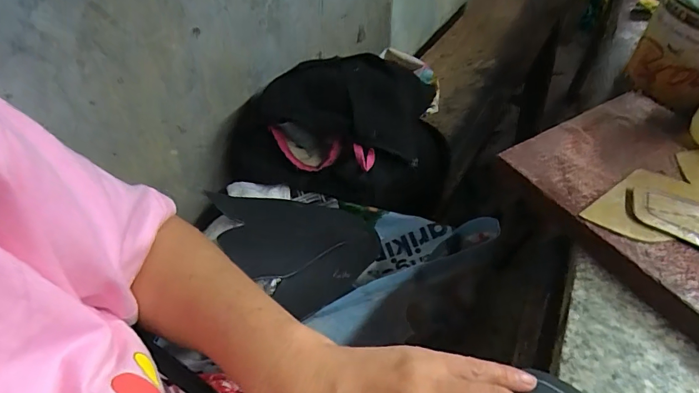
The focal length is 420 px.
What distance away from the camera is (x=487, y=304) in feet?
1.79

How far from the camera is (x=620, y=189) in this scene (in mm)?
310

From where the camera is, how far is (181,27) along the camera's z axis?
530mm

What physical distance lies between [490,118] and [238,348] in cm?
77.1

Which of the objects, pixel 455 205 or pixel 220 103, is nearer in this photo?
pixel 220 103

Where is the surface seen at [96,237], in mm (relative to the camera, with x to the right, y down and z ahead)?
(-156, 25, 258)

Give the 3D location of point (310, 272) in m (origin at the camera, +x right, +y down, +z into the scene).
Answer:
(-0.047, 0.092, 0.508)

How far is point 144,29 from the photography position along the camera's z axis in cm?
48.2

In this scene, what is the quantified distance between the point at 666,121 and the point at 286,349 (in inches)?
14.59

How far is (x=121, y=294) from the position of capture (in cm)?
27.8

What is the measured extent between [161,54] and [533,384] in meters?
0.52

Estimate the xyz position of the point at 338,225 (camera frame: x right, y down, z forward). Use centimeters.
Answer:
(-1.6, 4.2, 60.8)

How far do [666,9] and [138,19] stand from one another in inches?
21.72

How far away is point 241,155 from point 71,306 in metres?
0.46

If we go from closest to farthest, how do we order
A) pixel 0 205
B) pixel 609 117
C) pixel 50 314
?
pixel 0 205 → pixel 50 314 → pixel 609 117

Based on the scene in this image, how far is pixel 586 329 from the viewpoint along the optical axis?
26.3 centimetres

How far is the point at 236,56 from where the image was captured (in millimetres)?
665

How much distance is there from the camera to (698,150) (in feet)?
1.13

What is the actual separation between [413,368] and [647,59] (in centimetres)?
41.8

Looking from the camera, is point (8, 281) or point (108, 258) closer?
point (8, 281)

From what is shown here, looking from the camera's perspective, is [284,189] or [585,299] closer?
[585,299]

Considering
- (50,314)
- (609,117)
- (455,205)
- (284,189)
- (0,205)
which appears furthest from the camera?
(455,205)

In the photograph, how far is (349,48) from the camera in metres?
0.91
